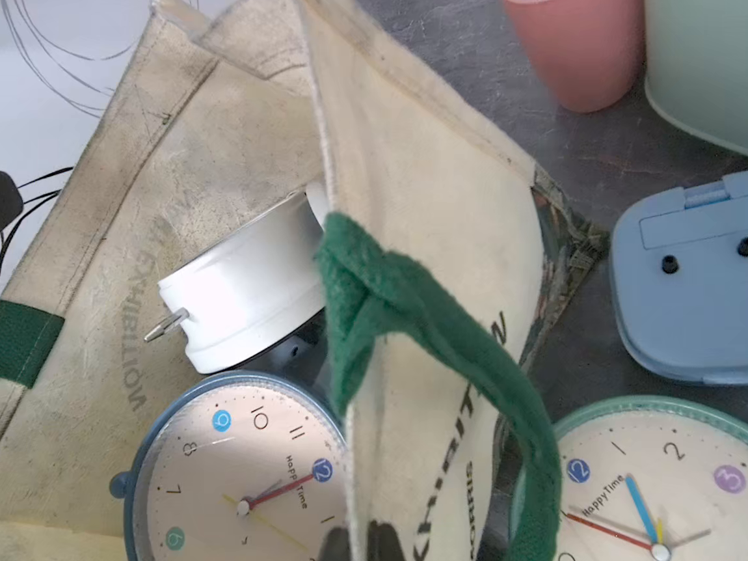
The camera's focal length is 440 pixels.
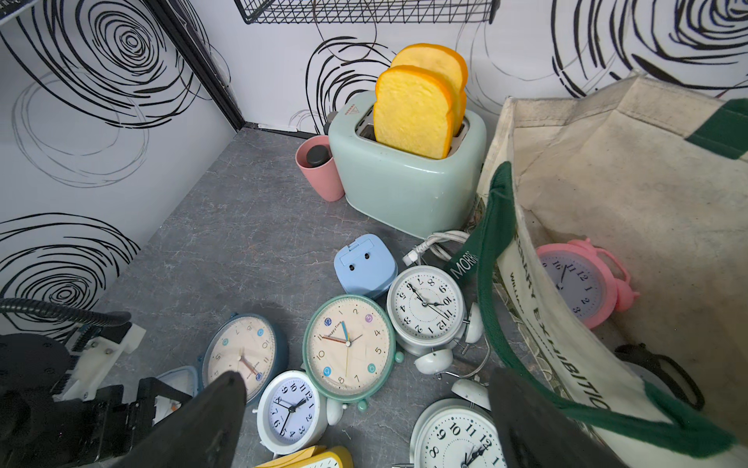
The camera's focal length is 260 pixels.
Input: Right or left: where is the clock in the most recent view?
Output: right
